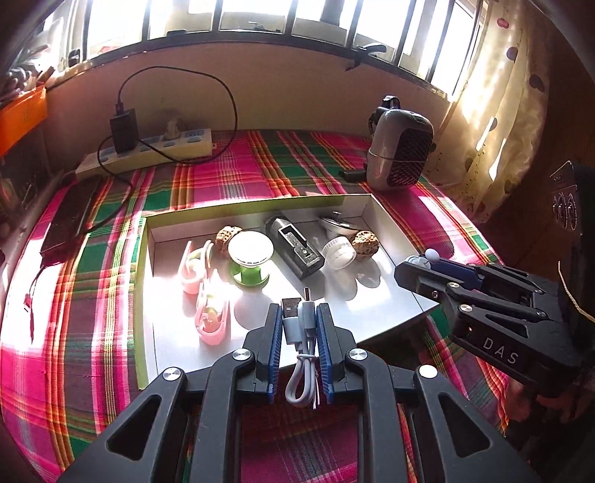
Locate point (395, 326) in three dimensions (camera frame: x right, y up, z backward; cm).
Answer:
(6.9, -5.2, -14.7)

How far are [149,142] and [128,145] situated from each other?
0.039m

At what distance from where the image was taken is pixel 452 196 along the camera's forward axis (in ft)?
2.131

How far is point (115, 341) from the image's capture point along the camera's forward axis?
13.0 centimetres

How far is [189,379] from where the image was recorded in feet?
0.220

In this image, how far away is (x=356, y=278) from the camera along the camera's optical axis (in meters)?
0.214

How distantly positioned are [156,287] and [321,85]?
48.0 cm

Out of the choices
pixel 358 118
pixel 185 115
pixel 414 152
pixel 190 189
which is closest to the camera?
pixel 190 189

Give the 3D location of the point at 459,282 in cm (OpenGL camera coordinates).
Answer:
(10.0, -1.9, -11.6)

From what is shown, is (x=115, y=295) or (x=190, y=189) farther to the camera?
(x=190, y=189)

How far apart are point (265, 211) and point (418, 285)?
15.3 cm

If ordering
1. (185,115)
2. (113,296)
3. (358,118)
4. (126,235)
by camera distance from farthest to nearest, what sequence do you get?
(358,118), (185,115), (126,235), (113,296)

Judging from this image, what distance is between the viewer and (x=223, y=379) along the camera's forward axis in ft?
0.208

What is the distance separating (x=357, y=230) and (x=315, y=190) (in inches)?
4.18

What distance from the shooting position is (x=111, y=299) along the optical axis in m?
0.151

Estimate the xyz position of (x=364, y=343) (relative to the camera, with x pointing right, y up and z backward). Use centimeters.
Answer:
(4.7, -6.4, -14.7)

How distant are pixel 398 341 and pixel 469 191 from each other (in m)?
0.743

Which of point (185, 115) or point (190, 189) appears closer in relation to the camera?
point (190, 189)

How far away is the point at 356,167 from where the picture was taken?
0.386 meters

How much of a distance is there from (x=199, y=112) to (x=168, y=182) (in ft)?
0.672

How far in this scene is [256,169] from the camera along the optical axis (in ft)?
1.040

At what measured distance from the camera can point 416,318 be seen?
16.5cm

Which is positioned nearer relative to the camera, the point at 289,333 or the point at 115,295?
the point at 289,333
